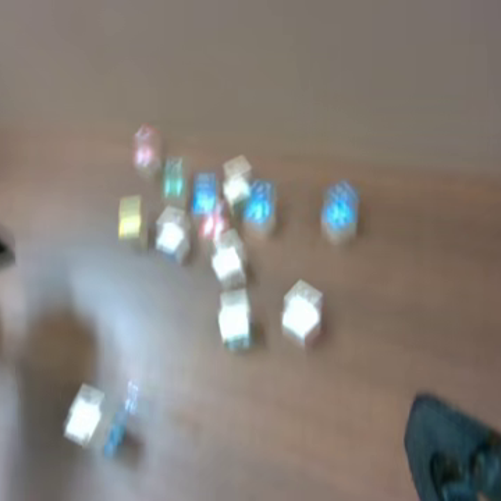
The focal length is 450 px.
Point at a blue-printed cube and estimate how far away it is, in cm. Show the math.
Location: (340, 203)
Edges: (322, 212), (356, 212)
Size in pixels = 356 - 322 = 34 px
Real size ~ 3.8 cm
Distance = focal length * real size / size in pixels = 450 * 3.8 / 34 = 50.3 cm
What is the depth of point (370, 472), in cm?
39.7
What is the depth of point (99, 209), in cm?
66.2
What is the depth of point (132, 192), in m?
0.66
